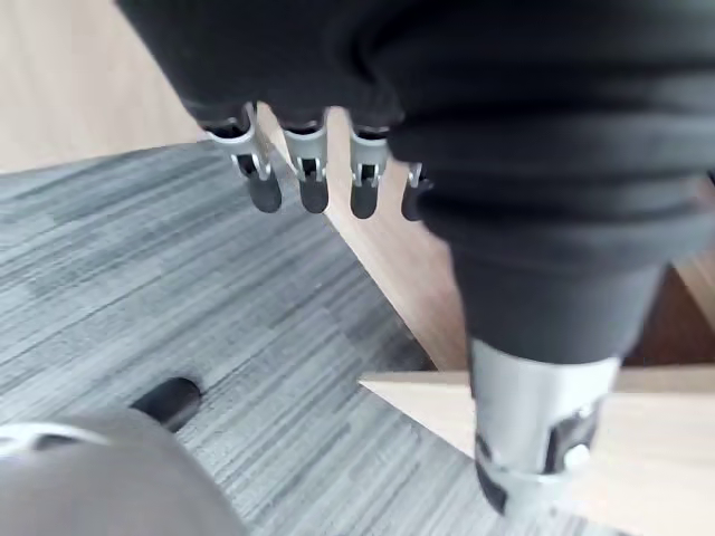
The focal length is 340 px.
Point (597, 326) and the carpet near (135, 290): distance?
A. 56.0 centimetres
B. 29.0 centimetres
Answer: A
Is the separation between point (86, 206) and the camera under 30 centimetres?
A. Yes
B. No
Answer: B
Find the distance between the carpet near (135, 290) and the camera.
A. 92.8 centimetres
B. 48.0 centimetres
Answer: B
Of the two, point (257, 243) and point (597, 326), which one is farther back?
A. point (257, 243)
B. point (597, 326)
Answer: A
depth from camera for point (372, 294)
A. 64.4 centimetres
B. 136.5 centimetres
Answer: A
From the camera, how far is point (188, 145)?
A. 110.8 centimetres
B. 55.7 centimetres
Answer: B
What's the depth of point (88, 204) in this frame?
A. 175.6 centimetres
B. 91.6 centimetres
C. 47.8 centimetres
D. 336.6 centimetres
Answer: C
